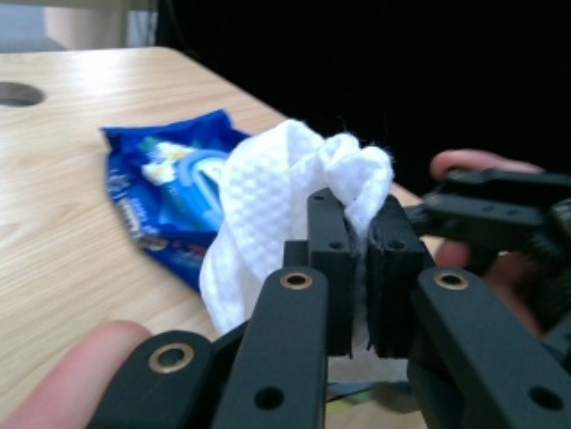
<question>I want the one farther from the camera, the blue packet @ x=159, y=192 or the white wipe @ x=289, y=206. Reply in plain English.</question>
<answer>Of the blue packet @ x=159, y=192 and the white wipe @ x=289, y=206, the one sitting further away is the blue packet.</answer>
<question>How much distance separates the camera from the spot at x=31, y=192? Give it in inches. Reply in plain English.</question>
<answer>The spot at x=31, y=192 is at a depth of 11.2 in.</answer>
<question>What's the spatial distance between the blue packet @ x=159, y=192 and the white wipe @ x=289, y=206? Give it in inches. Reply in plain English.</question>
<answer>Measured in 3D, the distance from the blue packet @ x=159, y=192 to the white wipe @ x=289, y=206 is 7.3 in.</answer>
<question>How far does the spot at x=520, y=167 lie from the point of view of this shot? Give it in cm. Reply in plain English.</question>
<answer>The range from the camera to the spot at x=520, y=167 is 17.7 cm.</answer>
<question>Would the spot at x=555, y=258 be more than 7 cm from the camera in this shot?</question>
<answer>Yes.</answer>
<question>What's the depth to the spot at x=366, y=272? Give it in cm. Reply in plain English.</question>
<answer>The spot at x=366, y=272 has a depth from the camera of 8.5 cm.</answer>
